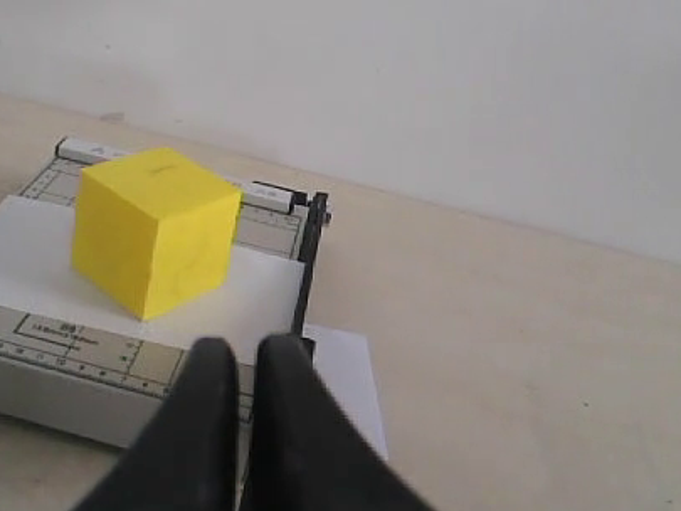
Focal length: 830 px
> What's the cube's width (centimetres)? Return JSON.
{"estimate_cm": 8}
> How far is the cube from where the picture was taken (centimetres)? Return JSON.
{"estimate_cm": 40}
